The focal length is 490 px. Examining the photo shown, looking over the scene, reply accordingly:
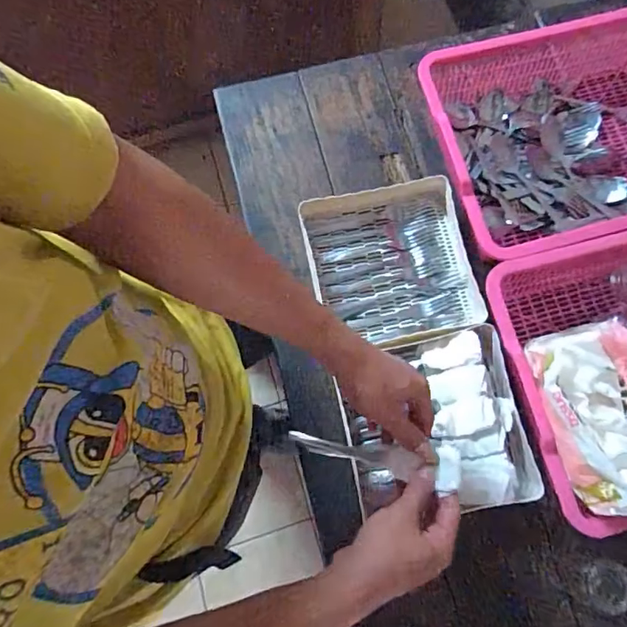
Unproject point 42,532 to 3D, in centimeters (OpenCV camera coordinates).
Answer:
(-12.0, 9.7, 24.4)

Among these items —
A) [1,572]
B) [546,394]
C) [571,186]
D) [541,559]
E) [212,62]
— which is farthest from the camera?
[212,62]

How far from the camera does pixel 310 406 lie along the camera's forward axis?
29.04 inches

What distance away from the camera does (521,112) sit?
0.70 metres

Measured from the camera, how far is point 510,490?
22.11 inches

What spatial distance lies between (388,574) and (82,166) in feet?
1.32

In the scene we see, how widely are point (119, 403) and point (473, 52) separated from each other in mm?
642

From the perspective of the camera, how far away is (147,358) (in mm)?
344

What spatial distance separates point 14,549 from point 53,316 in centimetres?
10.6

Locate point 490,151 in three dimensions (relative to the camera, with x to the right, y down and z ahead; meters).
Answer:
(0.263, -0.241, 0.693)

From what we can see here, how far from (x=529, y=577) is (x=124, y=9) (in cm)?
117.5

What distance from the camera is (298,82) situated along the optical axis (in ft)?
2.46

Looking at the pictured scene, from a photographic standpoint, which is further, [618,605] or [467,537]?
[467,537]

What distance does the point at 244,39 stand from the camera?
3.430ft

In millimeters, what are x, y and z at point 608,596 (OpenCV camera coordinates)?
(320, 302, 532)

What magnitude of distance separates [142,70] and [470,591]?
1126mm

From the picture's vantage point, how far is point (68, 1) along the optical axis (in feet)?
3.14

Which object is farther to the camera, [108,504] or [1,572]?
[108,504]

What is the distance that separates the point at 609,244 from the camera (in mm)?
576

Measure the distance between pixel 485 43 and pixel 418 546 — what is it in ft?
2.04

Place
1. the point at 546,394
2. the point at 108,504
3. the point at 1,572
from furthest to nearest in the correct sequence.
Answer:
1. the point at 546,394
2. the point at 108,504
3. the point at 1,572

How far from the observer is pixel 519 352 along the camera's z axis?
0.55 metres

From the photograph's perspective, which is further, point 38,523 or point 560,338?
point 560,338
